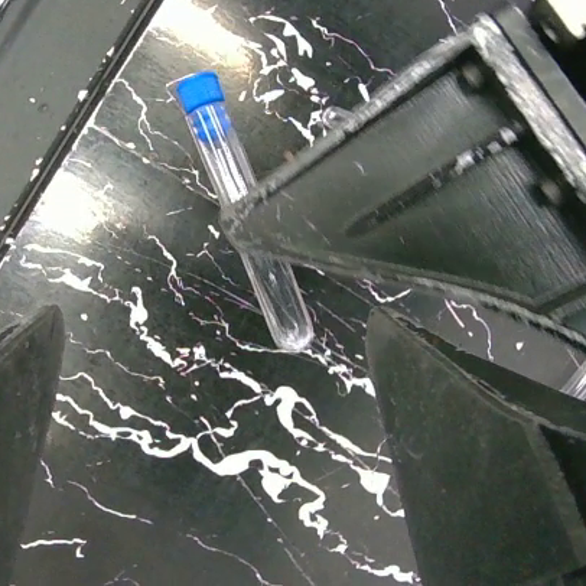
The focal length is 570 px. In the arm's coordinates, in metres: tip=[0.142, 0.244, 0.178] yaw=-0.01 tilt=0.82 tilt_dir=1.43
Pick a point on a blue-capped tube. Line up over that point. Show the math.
Blue-capped tube: pixel (199, 91)
Going straight down, the gripper lands at: (174, 263)
Gap right in the image ~ -0.002 m
Gap up in the image ~ 0.063 m
Image right, in the arm's axes = (cos(yaw), sin(yaw)) = (cos(-0.01), sin(-0.01)) = (1.000, -0.010)
Image up, in the arm's axes = (-sin(yaw), cos(yaw)) = (0.010, 1.000)
Move = gap right * image right + gap up * image up = -0.002 * (1.000, -0.010) + 0.063 * (0.010, 1.000) = (-0.001, 0.063) m
Goal = tip + move = (0.142, 0.244) + (-0.001, 0.063) = (0.141, 0.307) m
Length of the move = sqrt((-0.001)**2 + 0.063**2) = 0.063 m
Lined up already (within 0.02 m)? 0.063 >= 0.02, so no
